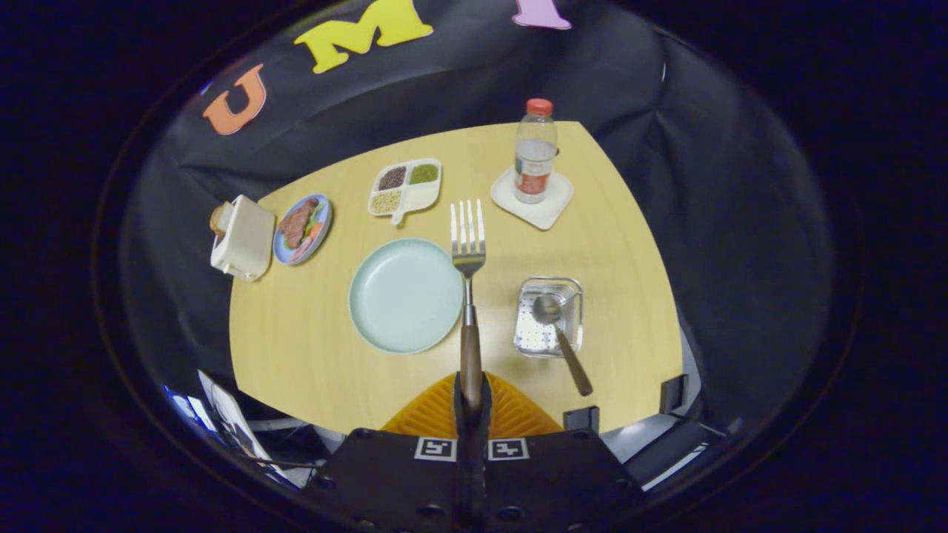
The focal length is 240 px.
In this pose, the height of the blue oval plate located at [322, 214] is 39mm.
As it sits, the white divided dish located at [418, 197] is 16mm tall.
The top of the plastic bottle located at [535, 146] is 225mm above the table.
